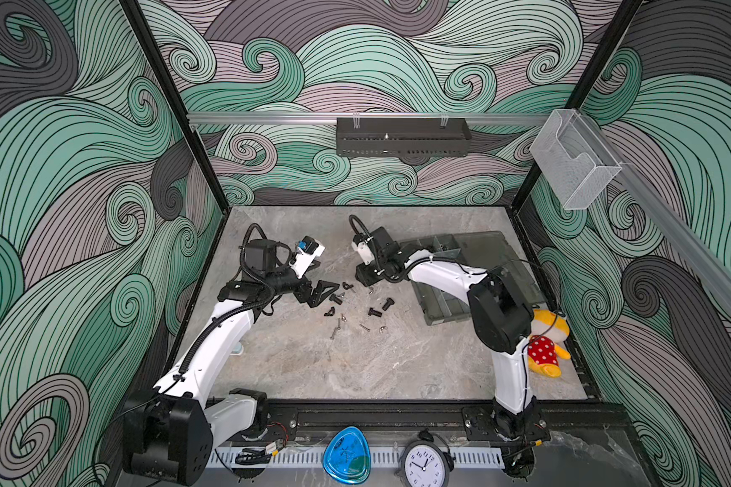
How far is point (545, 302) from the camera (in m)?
0.974
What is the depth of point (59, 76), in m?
0.580
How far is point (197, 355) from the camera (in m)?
0.457
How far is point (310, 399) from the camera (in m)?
0.791
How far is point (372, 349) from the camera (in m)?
0.873
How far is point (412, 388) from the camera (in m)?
0.811
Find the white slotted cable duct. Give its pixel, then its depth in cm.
(388, 458), 71.0 cm
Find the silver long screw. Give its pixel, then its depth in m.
(339, 320), 0.929 m
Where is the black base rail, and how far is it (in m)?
(566, 422), 0.768 m
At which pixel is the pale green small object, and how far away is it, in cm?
(237, 350), 84.1 cm
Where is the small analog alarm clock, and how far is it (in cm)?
(428, 461), 68.1 cm
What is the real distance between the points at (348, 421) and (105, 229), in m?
0.728
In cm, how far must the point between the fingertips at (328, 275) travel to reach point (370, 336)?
25.1
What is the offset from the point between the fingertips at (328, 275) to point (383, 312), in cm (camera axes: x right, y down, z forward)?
15.4, 13.6, 15.6
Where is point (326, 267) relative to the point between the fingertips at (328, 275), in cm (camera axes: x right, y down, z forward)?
-3.3, 1.3, 26.5
